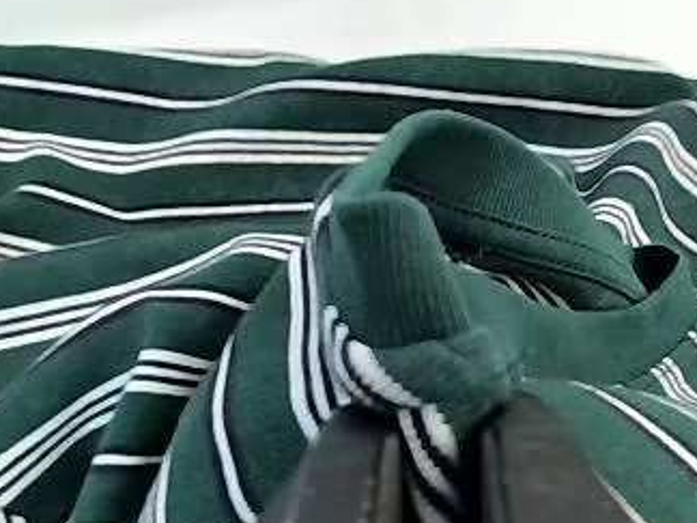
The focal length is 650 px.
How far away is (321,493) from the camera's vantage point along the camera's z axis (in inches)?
2.77

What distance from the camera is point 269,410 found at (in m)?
0.105

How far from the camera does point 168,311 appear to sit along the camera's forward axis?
0.153 m

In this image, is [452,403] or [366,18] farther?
[366,18]

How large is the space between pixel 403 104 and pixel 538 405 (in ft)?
0.501

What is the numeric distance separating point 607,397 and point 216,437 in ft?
0.223

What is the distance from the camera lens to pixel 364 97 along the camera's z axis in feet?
0.706

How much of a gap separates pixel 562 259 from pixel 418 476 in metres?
0.076

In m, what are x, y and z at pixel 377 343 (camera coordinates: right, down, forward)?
(0.004, 0.010, 0.083)

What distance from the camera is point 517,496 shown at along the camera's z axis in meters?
0.065

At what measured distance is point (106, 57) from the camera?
0.761 feet

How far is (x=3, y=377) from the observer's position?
0.583 feet

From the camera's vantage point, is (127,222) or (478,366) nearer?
(478,366)

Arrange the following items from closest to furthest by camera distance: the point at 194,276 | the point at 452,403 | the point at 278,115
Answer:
the point at 452,403 → the point at 194,276 → the point at 278,115

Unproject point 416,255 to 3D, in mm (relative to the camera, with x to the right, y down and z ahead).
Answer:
(9, -1, 84)

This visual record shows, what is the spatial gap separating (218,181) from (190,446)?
108 mm

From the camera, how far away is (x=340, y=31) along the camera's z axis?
0.861 ft

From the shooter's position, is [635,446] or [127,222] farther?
[127,222]

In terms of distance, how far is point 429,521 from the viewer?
0.078 meters

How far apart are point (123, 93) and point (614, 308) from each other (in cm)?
16.7

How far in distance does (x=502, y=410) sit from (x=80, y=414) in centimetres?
12.1

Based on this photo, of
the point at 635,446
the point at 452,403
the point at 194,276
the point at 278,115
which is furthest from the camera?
the point at 278,115

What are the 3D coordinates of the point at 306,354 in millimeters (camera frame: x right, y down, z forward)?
(-6, 14, 100)
